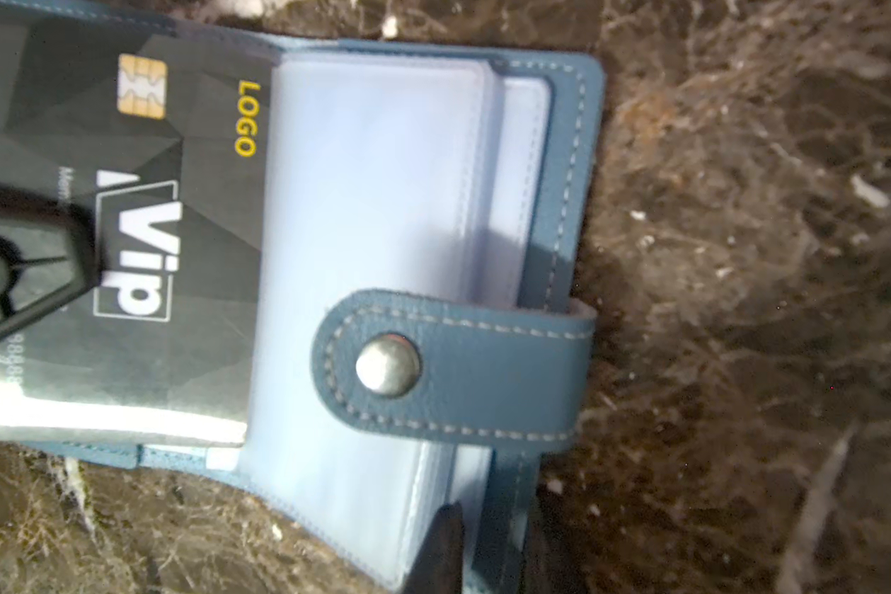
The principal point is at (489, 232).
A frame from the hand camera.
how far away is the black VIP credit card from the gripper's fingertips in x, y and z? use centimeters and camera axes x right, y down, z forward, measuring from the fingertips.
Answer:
[-7.7, -7.9, 0.6]
